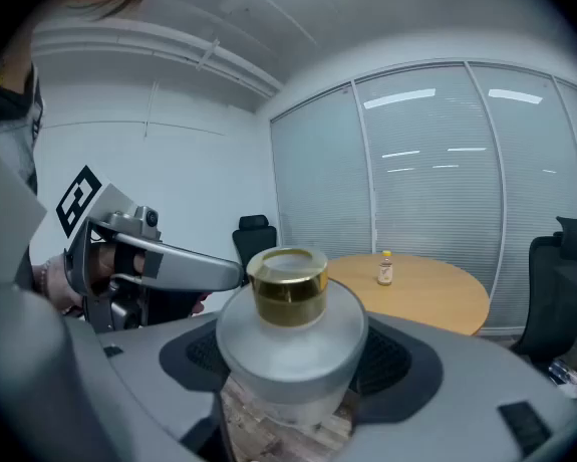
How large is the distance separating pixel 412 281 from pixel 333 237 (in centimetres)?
89.0

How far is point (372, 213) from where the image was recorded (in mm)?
1191

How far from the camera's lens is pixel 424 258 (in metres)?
0.88

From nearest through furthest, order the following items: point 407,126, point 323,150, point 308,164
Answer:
1. point 407,126
2. point 323,150
3. point 308,164

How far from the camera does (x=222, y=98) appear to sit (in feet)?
4.92

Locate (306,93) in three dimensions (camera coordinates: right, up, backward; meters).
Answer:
(0.187, 1.520, -1.341)

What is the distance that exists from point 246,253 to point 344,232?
107.7cm

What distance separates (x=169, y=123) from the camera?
112.0 cm

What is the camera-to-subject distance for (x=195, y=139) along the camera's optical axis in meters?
1.34

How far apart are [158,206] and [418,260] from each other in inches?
85.80

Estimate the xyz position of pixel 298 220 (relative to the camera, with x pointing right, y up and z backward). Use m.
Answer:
(0.113, 0.119, -1.698)

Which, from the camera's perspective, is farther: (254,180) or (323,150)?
(254,180)

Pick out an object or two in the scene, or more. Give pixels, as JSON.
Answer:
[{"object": "container", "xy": [290, 337]}]

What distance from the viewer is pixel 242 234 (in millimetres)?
1686

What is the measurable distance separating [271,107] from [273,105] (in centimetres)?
4.0

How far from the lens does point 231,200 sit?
166.6 centimetres

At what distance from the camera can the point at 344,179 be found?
4.291ft

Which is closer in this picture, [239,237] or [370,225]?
[370,225]
